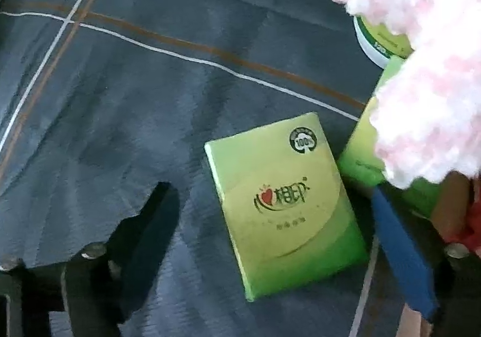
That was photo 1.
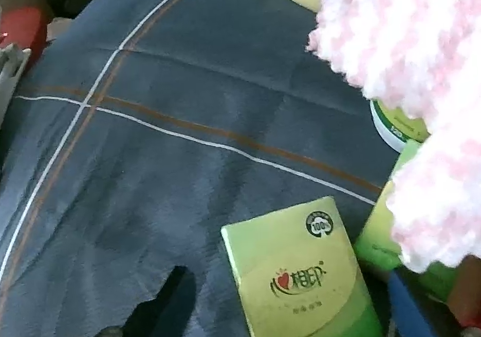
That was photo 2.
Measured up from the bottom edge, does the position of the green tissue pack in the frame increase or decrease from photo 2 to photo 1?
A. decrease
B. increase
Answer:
B
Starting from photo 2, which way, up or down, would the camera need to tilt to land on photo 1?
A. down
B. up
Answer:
A
